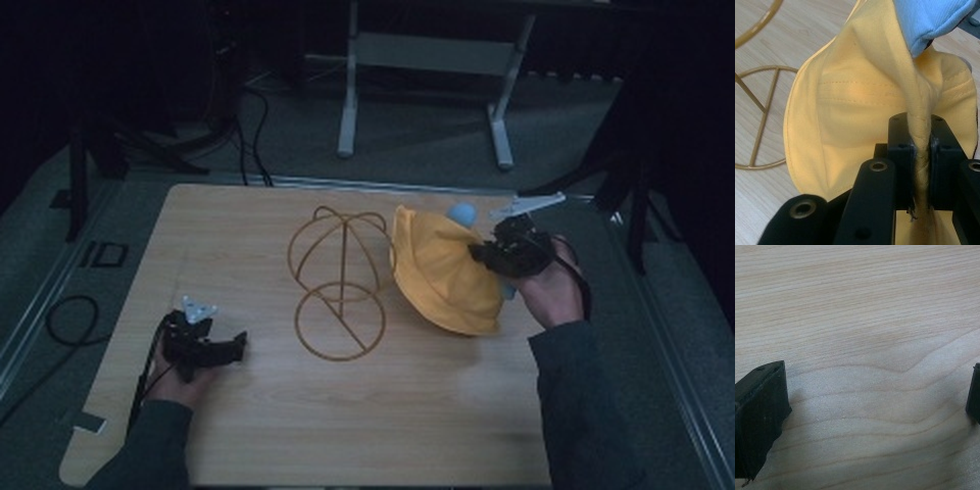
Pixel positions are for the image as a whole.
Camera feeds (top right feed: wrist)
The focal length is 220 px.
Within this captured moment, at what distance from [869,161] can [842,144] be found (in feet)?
0.237

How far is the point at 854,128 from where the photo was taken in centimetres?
13.5

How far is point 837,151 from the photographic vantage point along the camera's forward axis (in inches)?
5.99

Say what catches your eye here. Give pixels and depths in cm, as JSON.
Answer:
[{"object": "hat stand", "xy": [739, 97], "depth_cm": 34.5}, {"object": "yellow hat", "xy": [875, 97], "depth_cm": 12.5}]

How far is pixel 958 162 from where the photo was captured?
73 millimetres

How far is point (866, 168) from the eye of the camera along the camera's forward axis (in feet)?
0.237

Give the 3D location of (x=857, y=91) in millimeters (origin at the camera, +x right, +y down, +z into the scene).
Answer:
(1, -18, 130)

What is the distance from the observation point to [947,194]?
3.00 inches

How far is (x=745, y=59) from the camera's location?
1.238 ft

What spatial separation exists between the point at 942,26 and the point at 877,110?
2.27 inches

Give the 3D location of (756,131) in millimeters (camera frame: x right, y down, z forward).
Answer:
(-133, 12, 320)

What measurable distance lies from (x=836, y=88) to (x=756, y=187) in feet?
0.674

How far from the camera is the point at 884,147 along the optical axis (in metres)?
0.090

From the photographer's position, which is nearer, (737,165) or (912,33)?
(912,33)

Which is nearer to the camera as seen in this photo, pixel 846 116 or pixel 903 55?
pixel 903 55

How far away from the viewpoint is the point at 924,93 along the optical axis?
87 mm

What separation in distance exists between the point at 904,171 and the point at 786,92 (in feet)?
0.979

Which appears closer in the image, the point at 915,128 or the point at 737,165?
the point at 915,128
